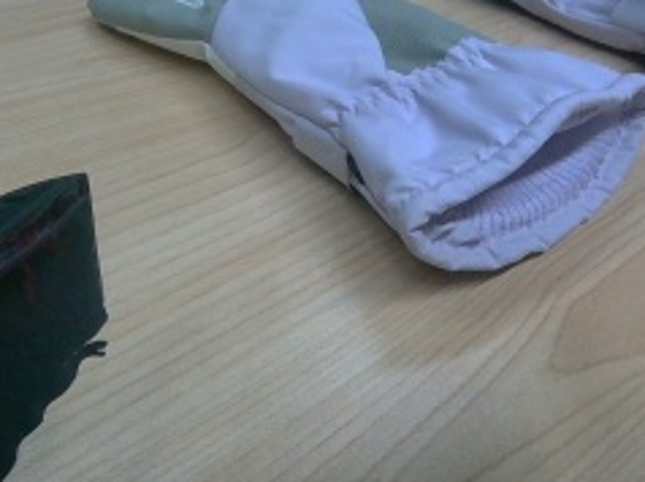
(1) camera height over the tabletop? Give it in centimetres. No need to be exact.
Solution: It's 13 cm up.
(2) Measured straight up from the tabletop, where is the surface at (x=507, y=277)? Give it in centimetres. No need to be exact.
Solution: It's 0 cm up.
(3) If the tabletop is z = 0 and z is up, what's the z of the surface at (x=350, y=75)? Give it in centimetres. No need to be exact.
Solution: It's 3 cm up.
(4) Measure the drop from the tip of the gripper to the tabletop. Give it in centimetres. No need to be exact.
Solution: I'd estimate 5 cm.
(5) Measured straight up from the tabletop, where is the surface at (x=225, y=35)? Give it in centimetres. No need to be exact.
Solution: Its height is 3 cm.
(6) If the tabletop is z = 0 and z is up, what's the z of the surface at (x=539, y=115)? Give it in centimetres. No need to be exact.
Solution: It's 4 cm up.
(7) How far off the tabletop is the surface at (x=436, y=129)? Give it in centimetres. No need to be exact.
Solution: Its height is 3 cm.
